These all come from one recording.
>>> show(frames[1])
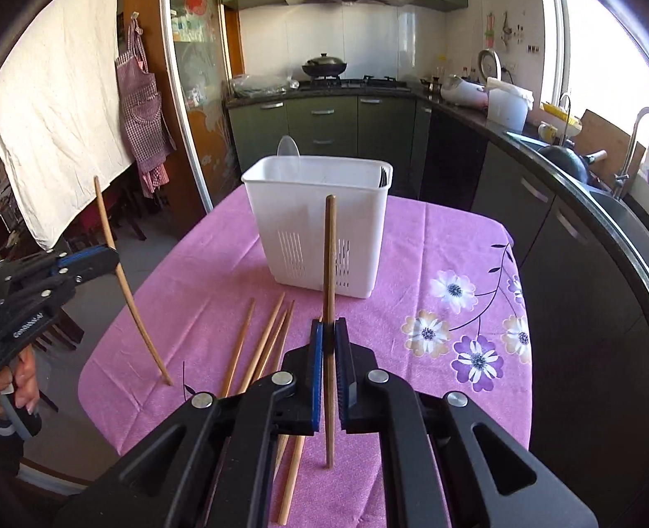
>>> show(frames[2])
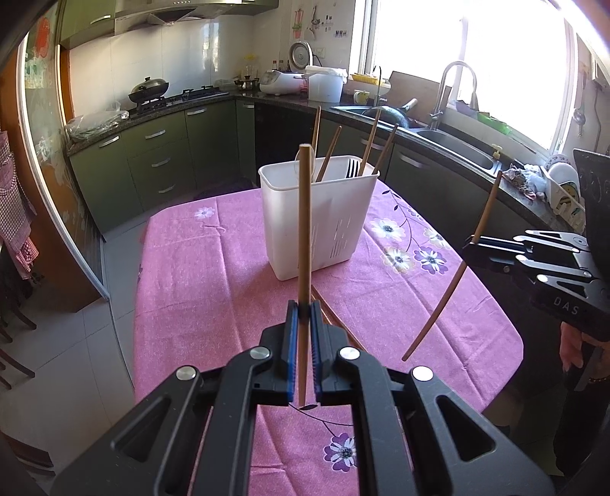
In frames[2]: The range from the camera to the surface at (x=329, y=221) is 0.291 m.
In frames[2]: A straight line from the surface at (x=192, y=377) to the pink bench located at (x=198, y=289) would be 0.283 m long.
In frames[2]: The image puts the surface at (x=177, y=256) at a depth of 0.361 m.
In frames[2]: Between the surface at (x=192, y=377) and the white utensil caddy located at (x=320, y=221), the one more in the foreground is the surface at (x=192, y=377).
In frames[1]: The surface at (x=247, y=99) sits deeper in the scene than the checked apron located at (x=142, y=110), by 0.555 m.
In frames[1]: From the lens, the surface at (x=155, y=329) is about 0.290 m away.
